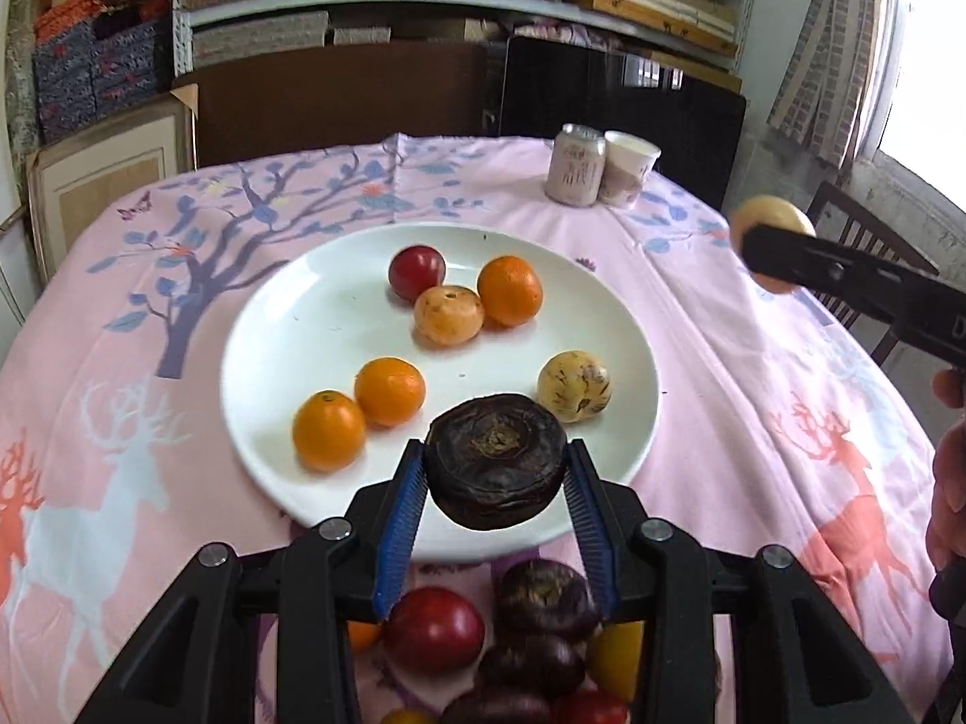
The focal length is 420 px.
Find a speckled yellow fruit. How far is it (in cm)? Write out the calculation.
Location: (573, 381)
Endpoints: (547, 362), (603, 410)
Apparent size = sqrt((603 - 547)**2 + (410 - 362)**2) = 74 px
Actual size ~ 4.0 cm
Distance = focal length * actual size / apparent size = 420 * 4.0 / 74 = 22.7 cm
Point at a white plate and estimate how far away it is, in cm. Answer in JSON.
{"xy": [329, 314], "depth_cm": 27.0}
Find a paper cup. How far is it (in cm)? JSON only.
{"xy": [629, 156], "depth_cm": 44.0}
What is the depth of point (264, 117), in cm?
86.6
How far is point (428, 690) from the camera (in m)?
0.130
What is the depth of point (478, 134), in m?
1.118
